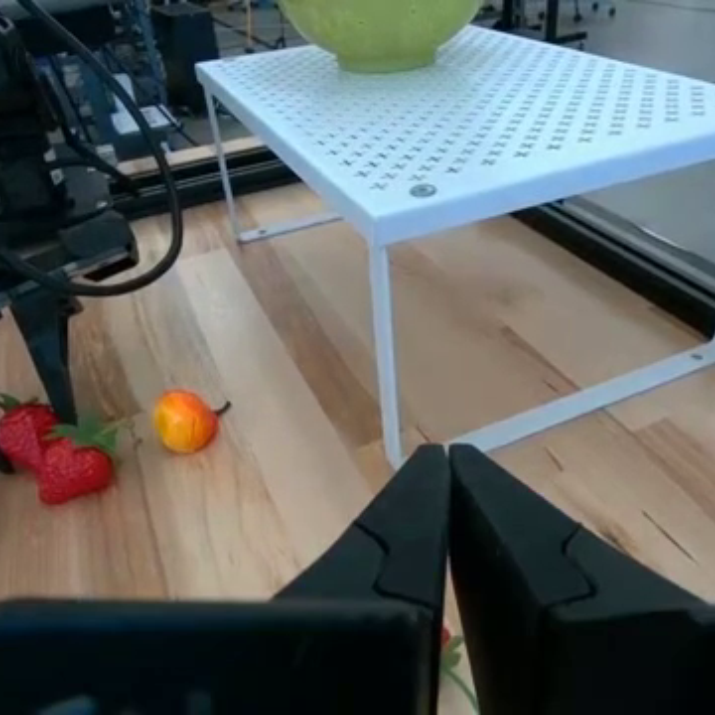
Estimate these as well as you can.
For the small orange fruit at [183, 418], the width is 33 millimeters.
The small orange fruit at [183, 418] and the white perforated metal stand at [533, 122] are 224 millimeters apart.
